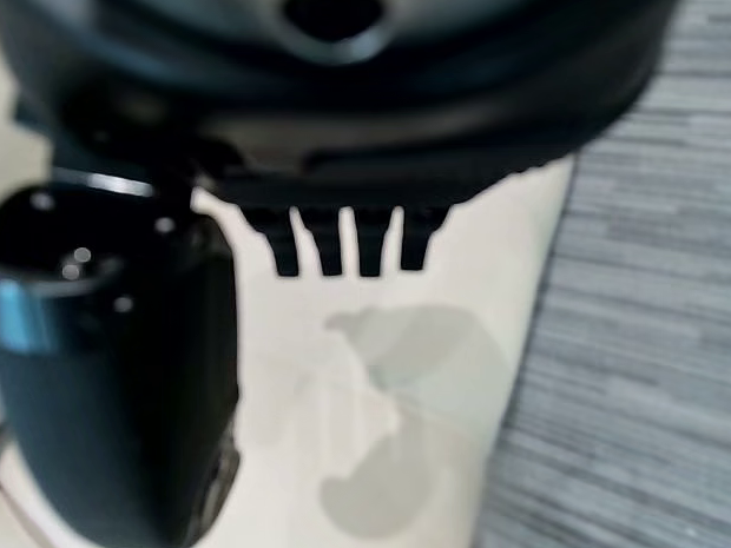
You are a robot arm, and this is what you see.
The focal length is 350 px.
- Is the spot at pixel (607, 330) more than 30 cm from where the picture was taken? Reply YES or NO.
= YES
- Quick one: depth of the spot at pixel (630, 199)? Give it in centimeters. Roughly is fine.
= 65
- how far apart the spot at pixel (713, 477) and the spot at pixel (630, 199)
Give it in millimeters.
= 451
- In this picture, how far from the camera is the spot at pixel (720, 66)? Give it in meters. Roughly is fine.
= 0.70
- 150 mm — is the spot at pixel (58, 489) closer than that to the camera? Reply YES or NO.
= YES
